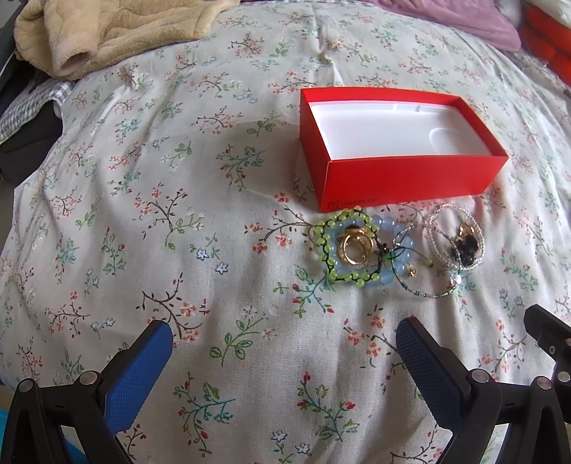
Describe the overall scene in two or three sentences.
An open red box with a white interior sits on a surface covered by a floral cloth, with several bracelets and other small jewelry pieces lying in front of it. Black gripper fingers with blue pads reach in from the bottom corners. Folded fabrics, including a tan one and a pinkish-purple one, are visible along the top edge.
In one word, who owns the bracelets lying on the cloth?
Unknown
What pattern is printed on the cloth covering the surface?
Floral sprigs with leaves
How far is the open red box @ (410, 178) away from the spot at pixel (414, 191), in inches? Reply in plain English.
The open red box @ (410, 178) and the spot at pixel (414, 191) are 0.7 inches apart.
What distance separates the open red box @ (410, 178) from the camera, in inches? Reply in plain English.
The camera is separated from the open red box @ (410, 178) by 7.0 inches.
